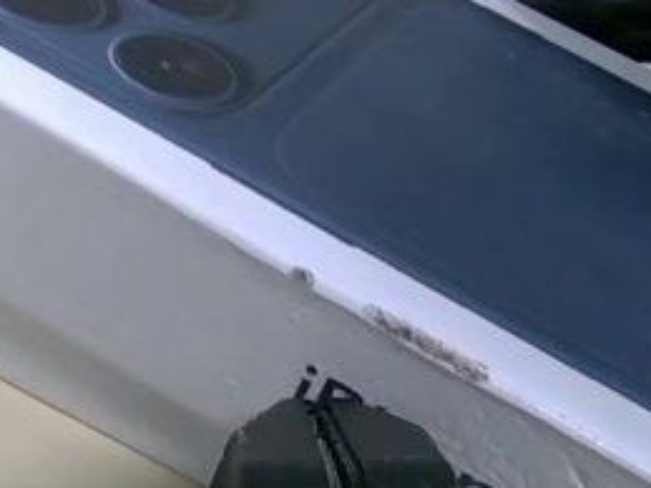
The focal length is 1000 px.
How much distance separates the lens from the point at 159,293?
10.6 cm

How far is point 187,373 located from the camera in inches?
4.32

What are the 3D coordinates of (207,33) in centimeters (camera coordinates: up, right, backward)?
(2.7, -1.5, -12.9)

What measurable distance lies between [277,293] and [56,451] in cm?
4.3

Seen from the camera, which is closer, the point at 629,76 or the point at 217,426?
the point at 217,426

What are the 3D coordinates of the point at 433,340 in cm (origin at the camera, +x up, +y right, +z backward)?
(-0.9, 1.0, -9.6)

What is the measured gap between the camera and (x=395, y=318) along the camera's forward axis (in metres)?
0.096

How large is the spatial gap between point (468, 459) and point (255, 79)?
5.3cm

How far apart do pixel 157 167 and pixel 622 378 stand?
51mm

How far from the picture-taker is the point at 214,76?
120mm

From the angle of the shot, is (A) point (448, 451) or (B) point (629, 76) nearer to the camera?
(A) point (448, 451)

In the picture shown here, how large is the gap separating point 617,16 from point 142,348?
0.110 m

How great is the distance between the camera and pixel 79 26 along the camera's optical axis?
119 mm

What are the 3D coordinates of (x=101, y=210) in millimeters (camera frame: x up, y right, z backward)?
(4, -24, -104)

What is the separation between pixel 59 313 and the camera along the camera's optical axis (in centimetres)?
11.4

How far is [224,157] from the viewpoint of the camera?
0.353ft

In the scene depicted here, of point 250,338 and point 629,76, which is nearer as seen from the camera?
point 250,338

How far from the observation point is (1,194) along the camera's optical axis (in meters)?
0.108

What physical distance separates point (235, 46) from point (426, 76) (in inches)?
1.12

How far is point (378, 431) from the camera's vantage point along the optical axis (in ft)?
0.281
